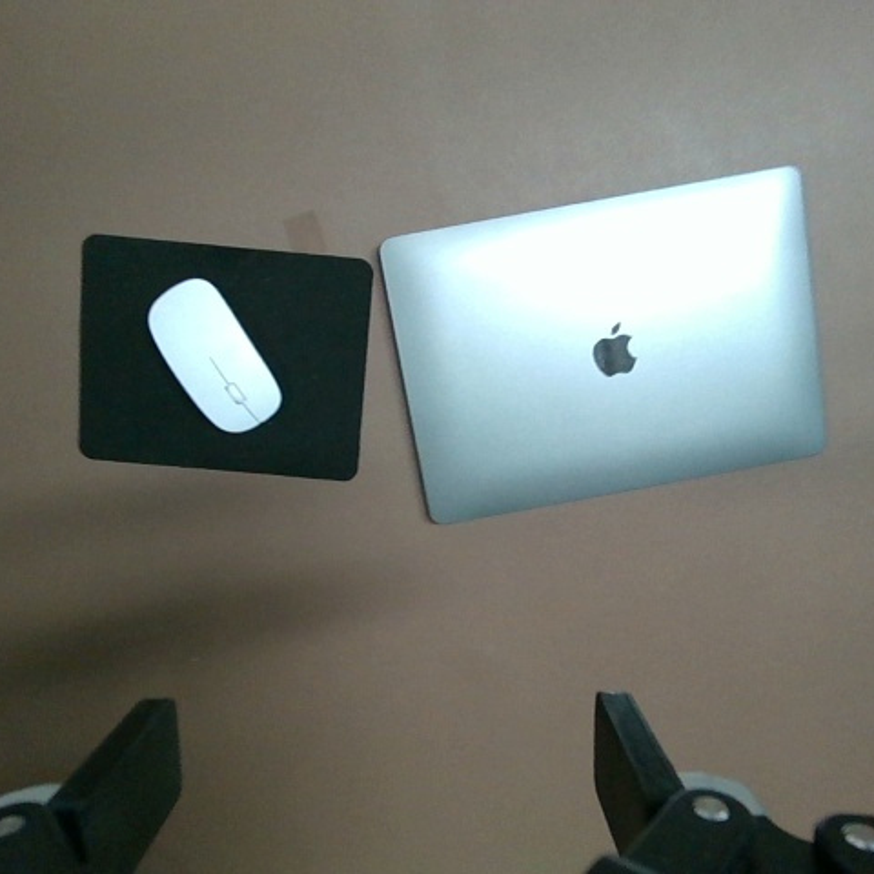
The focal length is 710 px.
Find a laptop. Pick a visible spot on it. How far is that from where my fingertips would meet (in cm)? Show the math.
Where the fingertips would meet: at (391, 711), depth ~ 16.4 cm
Laptop: at (618, 345), depth ~ 51.0 cm
Ahead = object depth - fingertip depth = 51.0 - 16.4 = 34.6 cm
Right of the fingertips ~ 14.2 cm
Down from the fingertips ~ -13.4 cm
Total distance = sqrt(ahead**2 + right**2 + down**2) = sqrt(34.6**2 + 14.2**2 + (-13.4)**2) = 39.7 cm
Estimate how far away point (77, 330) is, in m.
0.504
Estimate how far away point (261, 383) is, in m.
0.497
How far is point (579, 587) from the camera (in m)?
0.545
